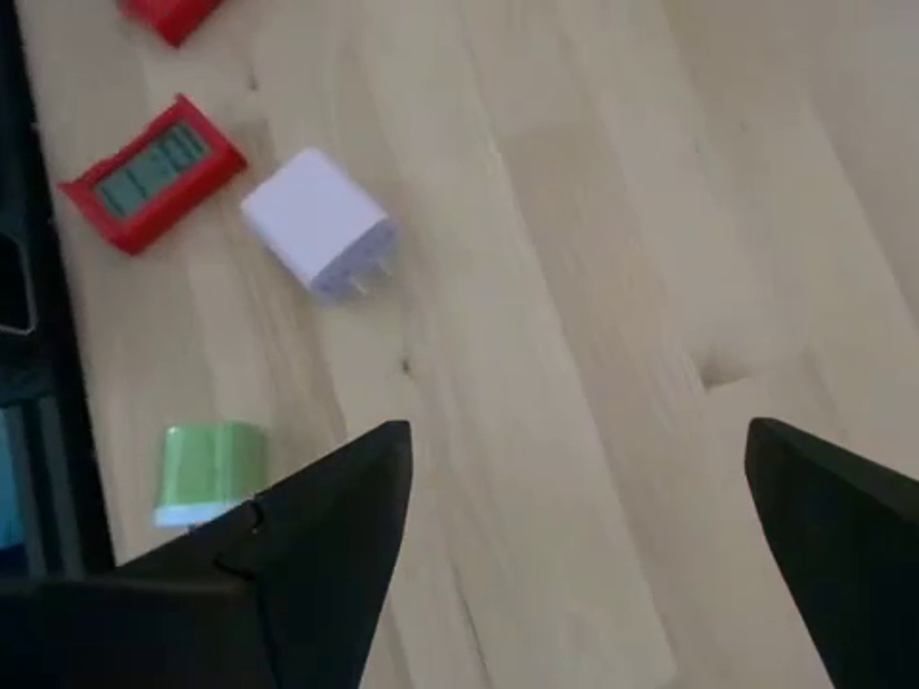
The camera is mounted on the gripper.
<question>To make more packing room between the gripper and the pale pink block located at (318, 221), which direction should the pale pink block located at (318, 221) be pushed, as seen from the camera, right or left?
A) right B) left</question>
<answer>B</answer>
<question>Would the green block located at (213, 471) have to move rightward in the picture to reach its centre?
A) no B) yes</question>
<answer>B</answer>
